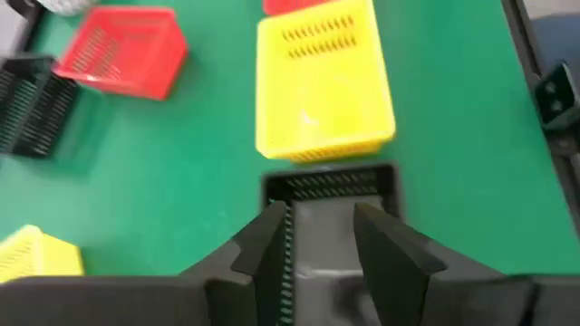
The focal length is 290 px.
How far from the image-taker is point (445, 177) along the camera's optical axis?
269 mm

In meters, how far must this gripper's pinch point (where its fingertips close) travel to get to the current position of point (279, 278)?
0.03

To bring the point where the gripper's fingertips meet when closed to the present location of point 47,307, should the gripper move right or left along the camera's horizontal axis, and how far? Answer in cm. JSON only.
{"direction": "left", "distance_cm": 4.0}

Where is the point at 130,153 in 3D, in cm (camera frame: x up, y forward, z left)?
(1.6, 38.1, 21.2)

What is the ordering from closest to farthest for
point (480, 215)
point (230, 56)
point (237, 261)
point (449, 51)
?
point (237, 261) < point (480, 215) < point (449, 51) < point (230, 56)

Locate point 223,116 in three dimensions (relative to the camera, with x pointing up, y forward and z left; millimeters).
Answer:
(61, 362, 85)

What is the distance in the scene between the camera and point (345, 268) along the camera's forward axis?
260 millimetres

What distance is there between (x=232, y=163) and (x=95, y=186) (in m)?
0.19

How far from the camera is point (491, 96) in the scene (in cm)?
28.2

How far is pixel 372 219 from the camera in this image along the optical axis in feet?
0.28

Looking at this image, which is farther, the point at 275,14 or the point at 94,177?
the point at 94,177

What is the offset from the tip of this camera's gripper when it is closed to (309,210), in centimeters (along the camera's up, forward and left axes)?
(-2.5, 17.8, -0.6)

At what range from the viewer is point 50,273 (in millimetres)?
298

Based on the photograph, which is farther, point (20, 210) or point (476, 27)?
point (20, 210)

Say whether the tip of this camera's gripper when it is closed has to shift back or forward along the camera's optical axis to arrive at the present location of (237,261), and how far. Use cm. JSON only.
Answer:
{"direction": "back", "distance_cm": 4.6}

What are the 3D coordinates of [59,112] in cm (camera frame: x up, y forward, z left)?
(7.8, 42.7, 34.3)

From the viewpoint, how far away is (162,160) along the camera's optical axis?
36.3 centimetres

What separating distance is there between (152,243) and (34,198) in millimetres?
214

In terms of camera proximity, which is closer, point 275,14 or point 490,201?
point 490,201

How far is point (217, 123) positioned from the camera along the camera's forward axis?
36.1cm

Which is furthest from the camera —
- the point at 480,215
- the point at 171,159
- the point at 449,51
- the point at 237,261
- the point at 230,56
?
the point at 230,56

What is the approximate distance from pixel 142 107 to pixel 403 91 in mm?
338

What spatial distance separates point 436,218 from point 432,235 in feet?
0.05

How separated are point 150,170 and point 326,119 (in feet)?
0.74

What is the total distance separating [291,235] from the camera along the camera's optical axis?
0.28 m

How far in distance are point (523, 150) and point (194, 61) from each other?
39.6cm

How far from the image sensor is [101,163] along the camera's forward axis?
0.39m
